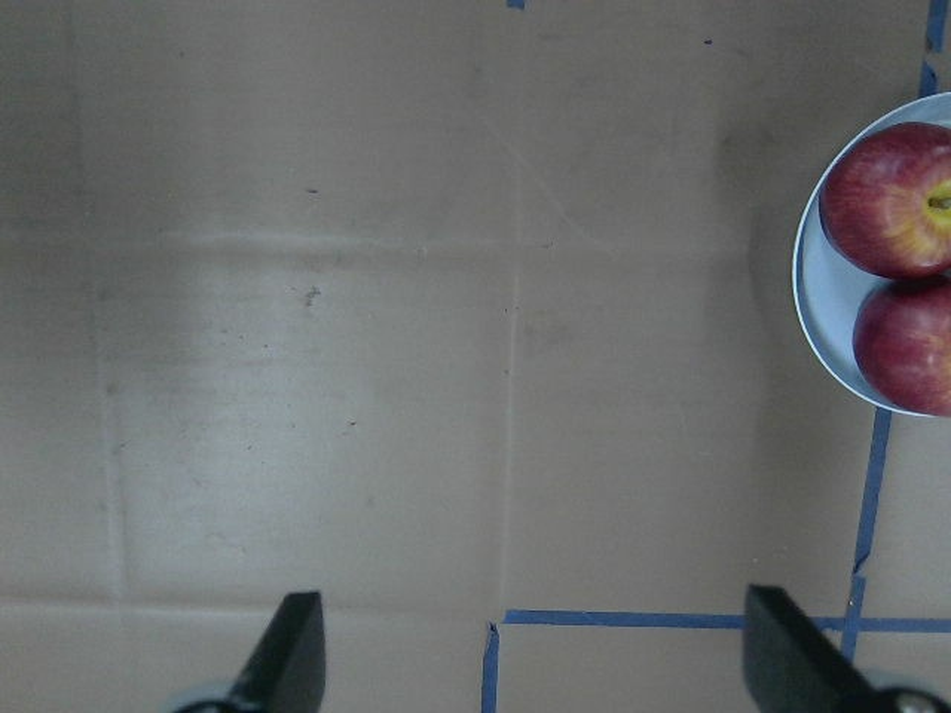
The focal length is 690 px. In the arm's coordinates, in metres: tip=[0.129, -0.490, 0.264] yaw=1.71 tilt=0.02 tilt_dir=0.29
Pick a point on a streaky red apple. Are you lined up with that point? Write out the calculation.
Streaky red apple: at (886, 192)
Spot straight below the gripper: (500, 400)
Offset right in the picture ≈ 0.185 m
Offset up in the picture ≈ 0.111 m
Picture right, in the arm's axes = (cos(yaw), sin(yaw)) = (cos(1.71), sin(1.71)) = (-0.139, 0.990)
Picture up, in the arm's axes = (-sin(yaw), cos(yaw)) = (-0.990, -0.139)
Move = offset right × picture right + offset up × picture up = 0.185 × (-0.139, 0.990) + 0.111 × (-0.990, -0.139) = (-0.136, 0.168) m
Goal = tip + move = (0.129, -0.490) + (-0.136, 0.168) = (-0.007, -0.322) m
Distance to move = √((-0.136)² + 0.168²) = 0.216 m
Lined up (within 0.02 m)? 0.216 ≥ 0.02, so no
